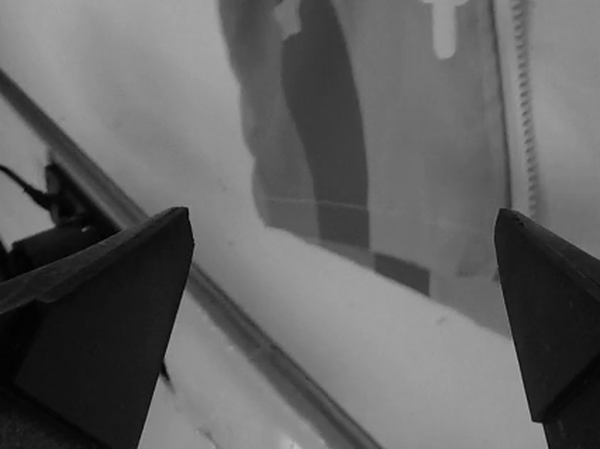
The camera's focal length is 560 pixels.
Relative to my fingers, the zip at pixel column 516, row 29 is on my right.
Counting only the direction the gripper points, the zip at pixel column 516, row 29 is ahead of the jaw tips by 7.2 cm.
